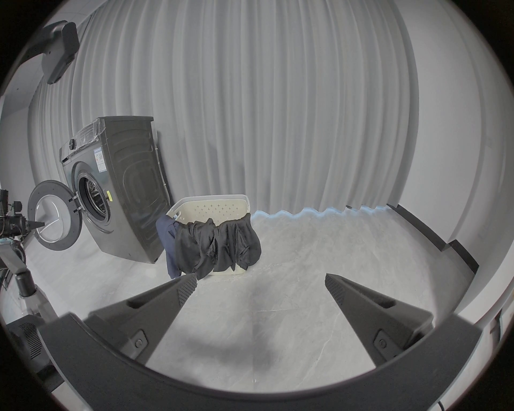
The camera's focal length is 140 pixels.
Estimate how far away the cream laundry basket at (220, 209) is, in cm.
71.5
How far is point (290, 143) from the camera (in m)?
0.913
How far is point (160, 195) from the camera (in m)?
0.829
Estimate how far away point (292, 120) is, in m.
0.830
